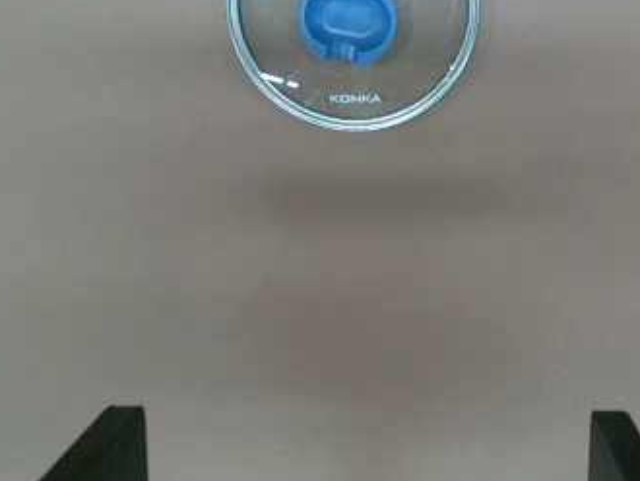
Where is the lid left-right relative to the gripper fingers, and how far?
=> Left by 0.034 metres
gripper pushed 0.24 metres where it points... still short of the lid?
=> Yes
